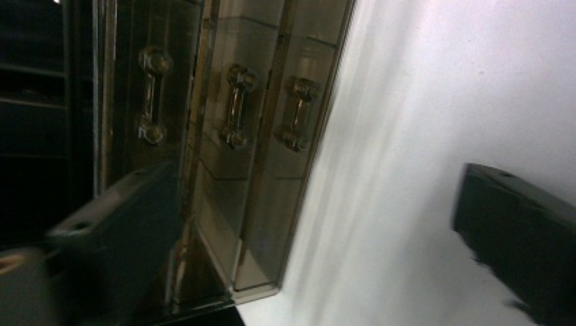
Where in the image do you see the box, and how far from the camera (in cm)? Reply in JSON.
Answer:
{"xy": [258, 156], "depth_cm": 14.4}

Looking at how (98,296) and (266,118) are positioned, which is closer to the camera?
(98,296)

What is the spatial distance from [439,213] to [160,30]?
12.0 cm

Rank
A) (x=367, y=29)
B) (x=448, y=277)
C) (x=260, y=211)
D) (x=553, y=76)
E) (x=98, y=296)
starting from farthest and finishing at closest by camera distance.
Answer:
(x=260, y=211), (x=367, y=29), (x=448, y=277), (x=553, y=76), (x=98, y=296)

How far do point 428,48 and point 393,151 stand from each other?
0.042 m

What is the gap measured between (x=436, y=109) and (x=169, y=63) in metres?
0.100

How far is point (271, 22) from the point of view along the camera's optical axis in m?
0.124

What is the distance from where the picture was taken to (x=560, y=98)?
79 millimetres

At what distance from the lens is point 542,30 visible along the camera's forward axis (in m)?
0.082

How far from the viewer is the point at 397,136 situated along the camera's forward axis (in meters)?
0.122

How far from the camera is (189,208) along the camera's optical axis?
5.32 inches

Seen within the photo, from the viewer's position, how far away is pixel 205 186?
0.136 meters

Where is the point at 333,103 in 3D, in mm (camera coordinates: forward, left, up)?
(153, -24, 31)

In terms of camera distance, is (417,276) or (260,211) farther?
(260,211)

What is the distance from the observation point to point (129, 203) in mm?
69

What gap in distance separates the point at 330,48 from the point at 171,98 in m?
0.078

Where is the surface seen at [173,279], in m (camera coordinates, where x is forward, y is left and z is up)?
(0.144, 0.056, -0.057)

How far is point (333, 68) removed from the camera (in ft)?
0.488
